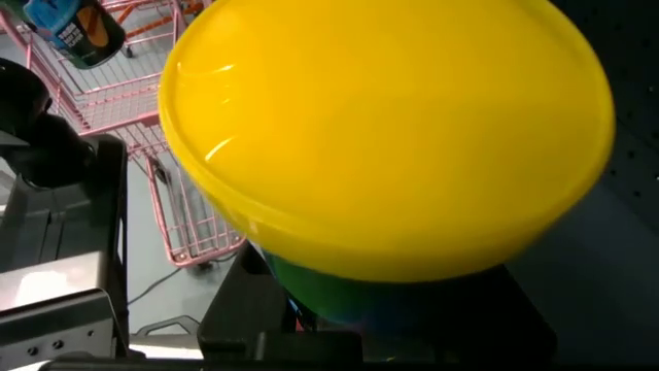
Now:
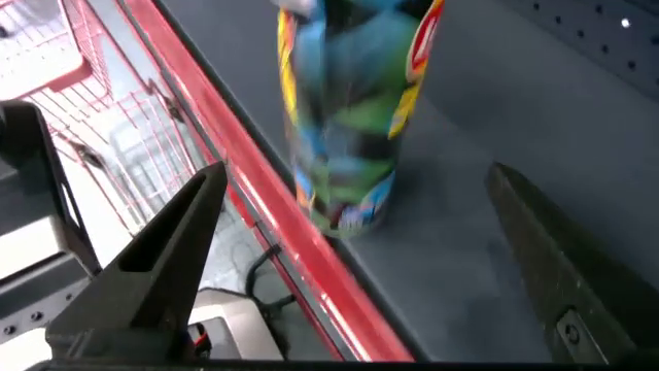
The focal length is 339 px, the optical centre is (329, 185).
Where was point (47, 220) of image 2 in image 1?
[97, 254]
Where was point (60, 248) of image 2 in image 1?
[97, 285]
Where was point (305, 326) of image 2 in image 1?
out of view
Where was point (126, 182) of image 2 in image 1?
[182, 203]
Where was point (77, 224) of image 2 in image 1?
[121, 261]
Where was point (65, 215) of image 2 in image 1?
[113, 252]
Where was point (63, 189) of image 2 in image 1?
[120, 224]
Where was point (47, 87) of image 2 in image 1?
[141, 122]
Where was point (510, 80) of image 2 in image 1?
[565, 250]
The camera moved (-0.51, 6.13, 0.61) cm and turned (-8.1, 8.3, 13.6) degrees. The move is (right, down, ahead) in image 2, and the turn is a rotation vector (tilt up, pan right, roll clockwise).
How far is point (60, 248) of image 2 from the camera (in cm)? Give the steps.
Match in image 1: (97, 285)
Lens distortion: small
Corrected for the turn = (97, 285) rotated by (8.1, -8.3, -13.6) degrees = (58, 304)
Disparity in y = 304 − 248 = 56 px
Pixels from centre = 304 − 185 = 119 px
Depth = (focal length × move down − pixels from centre × move ahead) / disparity = (339 × 6.13 − 119 × 0.61) / 56 = (2078.07 − 72.59) / 56 = 2005.48 / 56 = 35.8 cm
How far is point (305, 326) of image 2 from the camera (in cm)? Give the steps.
Match in image 1: out of view, so can't triangulate
Depth by eye ≈ 100.8 cm
